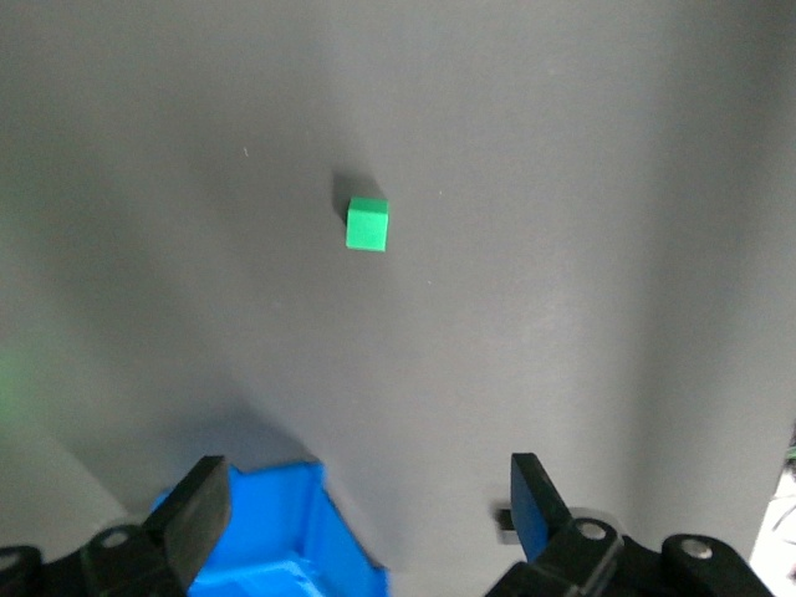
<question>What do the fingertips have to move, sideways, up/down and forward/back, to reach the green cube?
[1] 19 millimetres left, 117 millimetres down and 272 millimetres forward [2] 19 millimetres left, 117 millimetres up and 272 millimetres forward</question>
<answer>[2] 19 millimetres left, 117 millimetres up and 272 millimetres forward</answer>
